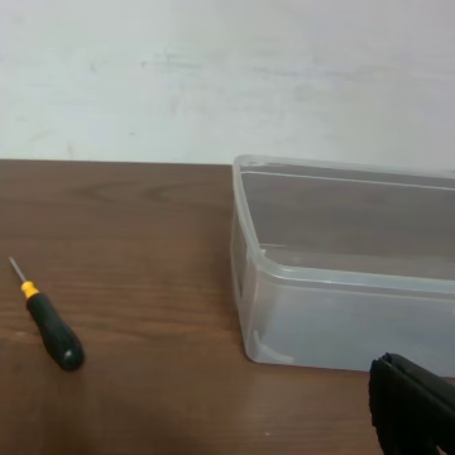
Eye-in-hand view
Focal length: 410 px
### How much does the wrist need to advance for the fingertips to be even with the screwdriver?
About 6.2 in, forward only.

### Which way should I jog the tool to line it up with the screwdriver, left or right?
Left, judging by the image.

